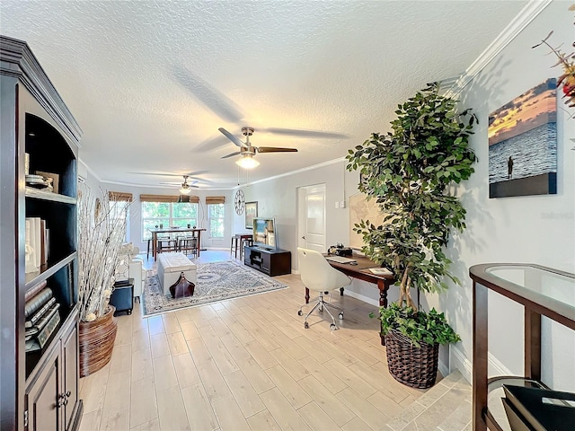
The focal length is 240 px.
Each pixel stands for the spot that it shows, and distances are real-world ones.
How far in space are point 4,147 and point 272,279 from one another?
182 inches

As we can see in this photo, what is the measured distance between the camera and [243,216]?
336 inches

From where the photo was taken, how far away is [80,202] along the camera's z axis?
2184 millimetres

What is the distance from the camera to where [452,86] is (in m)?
1.97

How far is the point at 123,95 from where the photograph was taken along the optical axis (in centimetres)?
208

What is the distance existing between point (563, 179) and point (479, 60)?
39.6 inches

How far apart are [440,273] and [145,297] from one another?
4188 millimetres

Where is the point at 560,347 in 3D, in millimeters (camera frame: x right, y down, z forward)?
(1266, 615, 1127)

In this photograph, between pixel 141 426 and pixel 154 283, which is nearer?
pixel 141 426

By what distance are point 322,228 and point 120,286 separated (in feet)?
11.6

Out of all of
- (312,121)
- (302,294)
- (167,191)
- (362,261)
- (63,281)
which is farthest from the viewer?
(167,191)

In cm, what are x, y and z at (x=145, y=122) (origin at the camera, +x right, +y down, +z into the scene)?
(-156, -102, 267)

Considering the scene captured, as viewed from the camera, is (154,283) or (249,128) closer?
(249,128)

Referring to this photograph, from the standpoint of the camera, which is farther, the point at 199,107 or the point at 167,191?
the point at 167,191

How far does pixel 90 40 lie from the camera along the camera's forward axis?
1424 millimetres

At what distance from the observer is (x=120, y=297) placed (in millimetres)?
3291

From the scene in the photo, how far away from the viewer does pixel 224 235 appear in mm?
9500

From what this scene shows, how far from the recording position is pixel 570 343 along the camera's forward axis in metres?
1.08

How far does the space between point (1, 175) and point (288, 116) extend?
2185 millimetres

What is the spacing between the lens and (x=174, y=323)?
3074mm

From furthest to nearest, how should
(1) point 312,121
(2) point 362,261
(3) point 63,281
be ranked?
(2) point 362,261 → (1) point 312,121 → (3) point 63,281

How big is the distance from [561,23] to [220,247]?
31.0 feet

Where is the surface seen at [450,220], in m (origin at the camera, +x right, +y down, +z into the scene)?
(1.22, 0.04, 1.82)
